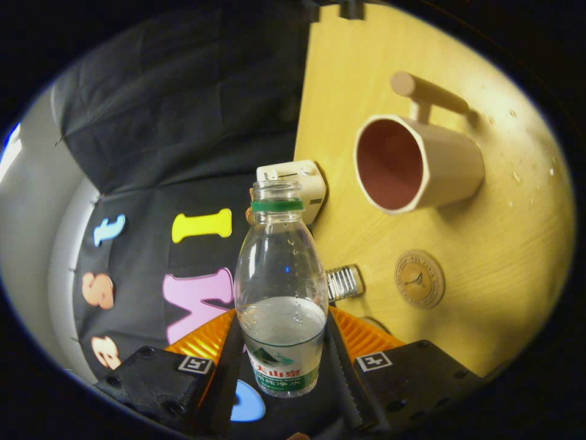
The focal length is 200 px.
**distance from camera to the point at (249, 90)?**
73.5 centimetres

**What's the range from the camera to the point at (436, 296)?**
18.8 centimetres

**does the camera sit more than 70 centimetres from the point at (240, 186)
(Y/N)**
Y

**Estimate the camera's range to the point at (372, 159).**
16.8 centimetres

